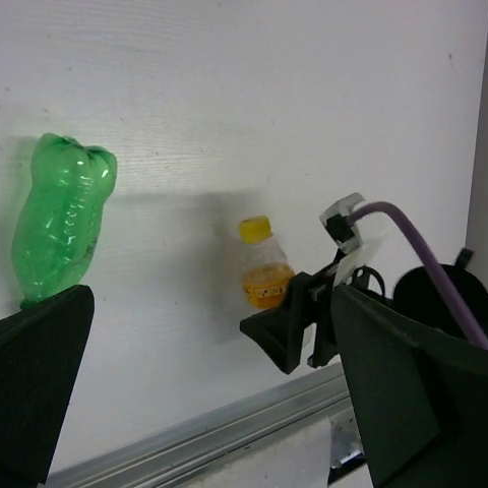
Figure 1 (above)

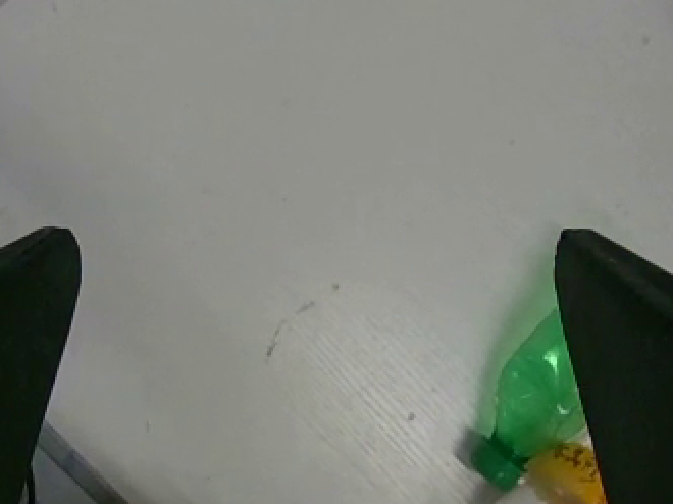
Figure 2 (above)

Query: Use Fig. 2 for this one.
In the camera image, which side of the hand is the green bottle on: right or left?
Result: Right.
